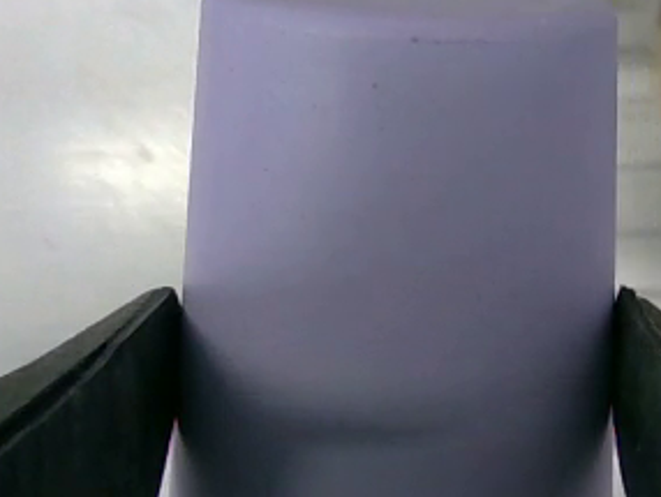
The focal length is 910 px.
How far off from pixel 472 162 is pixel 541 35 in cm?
1.8

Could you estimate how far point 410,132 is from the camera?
0.358ft

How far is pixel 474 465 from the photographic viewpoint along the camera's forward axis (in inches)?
4.75

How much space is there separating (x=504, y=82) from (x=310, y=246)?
0.104ft

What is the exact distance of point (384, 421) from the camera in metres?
0.118

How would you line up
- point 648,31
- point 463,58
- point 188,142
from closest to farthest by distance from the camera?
point 463,58 → point 648,31 → point 188,142

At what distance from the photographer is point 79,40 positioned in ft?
1.410

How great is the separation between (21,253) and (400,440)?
1.168 ft

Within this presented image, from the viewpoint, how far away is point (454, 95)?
108 millimetres

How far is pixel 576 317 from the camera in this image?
0.124 m

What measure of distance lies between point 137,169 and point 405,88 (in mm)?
328

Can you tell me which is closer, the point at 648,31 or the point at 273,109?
the point at 273,109

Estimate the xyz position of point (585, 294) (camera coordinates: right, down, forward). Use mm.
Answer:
(36, 6, 124)

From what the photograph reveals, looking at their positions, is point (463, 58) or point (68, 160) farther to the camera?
point (68, 160)

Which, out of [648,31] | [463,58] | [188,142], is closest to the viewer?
[463,58]

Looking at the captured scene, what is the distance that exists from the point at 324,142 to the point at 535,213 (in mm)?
28

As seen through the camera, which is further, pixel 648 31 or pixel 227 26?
pixel 648 31

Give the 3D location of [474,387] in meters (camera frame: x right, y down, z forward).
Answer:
(0.019, 0.018, 0.118)

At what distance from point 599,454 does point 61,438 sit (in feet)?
0.253

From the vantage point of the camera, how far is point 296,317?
0.387 feet

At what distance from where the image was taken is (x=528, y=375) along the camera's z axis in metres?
0.120

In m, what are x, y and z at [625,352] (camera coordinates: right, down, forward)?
(0.045, 0.016, 0.135)

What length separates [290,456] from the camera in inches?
4.86
